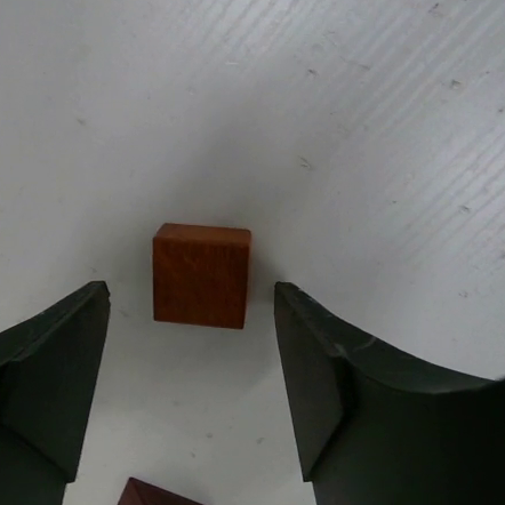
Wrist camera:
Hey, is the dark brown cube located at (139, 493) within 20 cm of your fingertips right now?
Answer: Yes.
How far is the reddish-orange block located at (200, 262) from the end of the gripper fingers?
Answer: Approximately 1.8 cm.
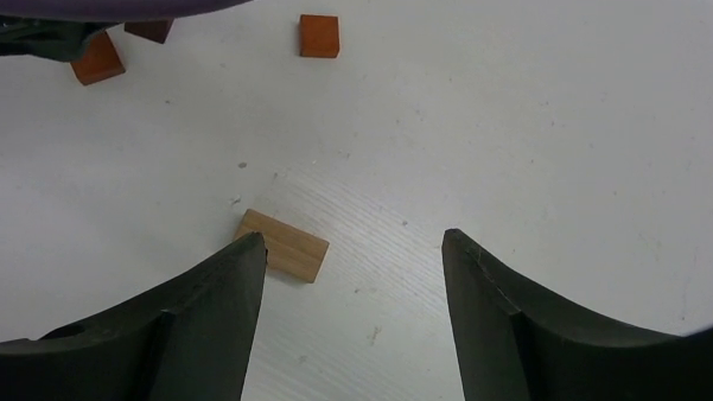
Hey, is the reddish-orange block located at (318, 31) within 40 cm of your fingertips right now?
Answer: Yes.
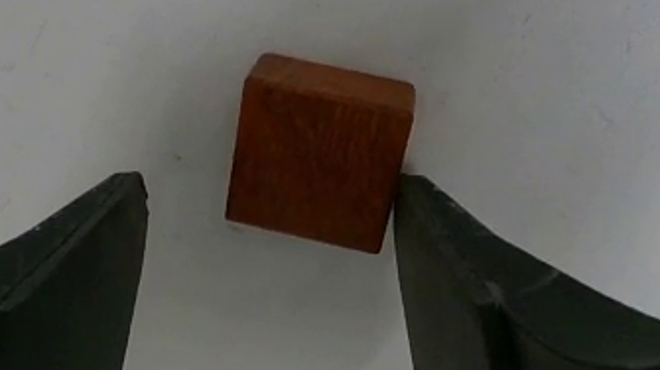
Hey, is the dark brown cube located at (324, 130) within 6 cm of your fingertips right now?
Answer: Yes.
